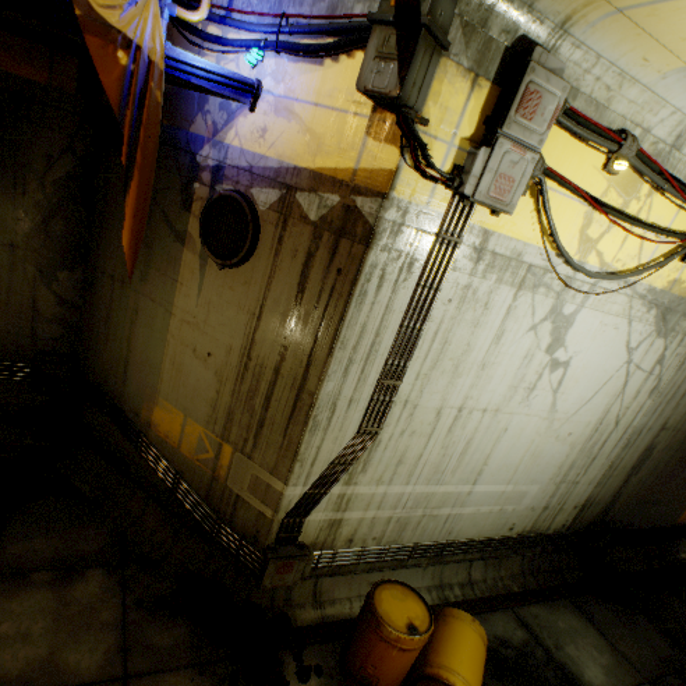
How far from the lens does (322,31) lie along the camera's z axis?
4161 mm

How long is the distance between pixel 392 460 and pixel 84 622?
4120 millimetres

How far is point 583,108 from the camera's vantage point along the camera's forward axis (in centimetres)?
464

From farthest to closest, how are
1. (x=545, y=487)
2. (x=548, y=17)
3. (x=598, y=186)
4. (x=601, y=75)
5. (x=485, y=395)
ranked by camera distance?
(x=545, y=487)
(x=485, y=395)
(x=598, y=186)
(x=601, y=75)
(x=548, y=17)

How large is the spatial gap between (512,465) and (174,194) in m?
5.98

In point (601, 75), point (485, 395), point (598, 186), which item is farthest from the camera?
point (485, 395)

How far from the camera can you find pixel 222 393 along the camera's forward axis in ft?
17.7

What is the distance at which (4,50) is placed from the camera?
5127mm

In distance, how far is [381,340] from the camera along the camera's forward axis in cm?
478

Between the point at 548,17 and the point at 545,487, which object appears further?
the point at 545,487

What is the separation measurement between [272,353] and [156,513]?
3381 millimetres

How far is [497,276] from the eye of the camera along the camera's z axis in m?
5.08

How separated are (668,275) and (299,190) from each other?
508 centimetres

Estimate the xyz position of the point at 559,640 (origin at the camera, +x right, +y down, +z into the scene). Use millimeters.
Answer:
(3438, 4769, 7115)

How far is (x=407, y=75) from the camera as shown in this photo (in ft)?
11.8

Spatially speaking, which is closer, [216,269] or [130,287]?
[216,269]

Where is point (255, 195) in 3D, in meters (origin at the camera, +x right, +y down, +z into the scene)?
(-0.94, -1.55, 4.79)

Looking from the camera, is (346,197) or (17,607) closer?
(346,197)

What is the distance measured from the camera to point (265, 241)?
4.81 meters

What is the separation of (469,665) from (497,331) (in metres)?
3.98

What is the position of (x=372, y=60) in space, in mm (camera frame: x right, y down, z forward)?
(216, -2206, 3709)

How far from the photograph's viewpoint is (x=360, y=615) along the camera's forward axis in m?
5.18

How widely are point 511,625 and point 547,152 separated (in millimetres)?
6811
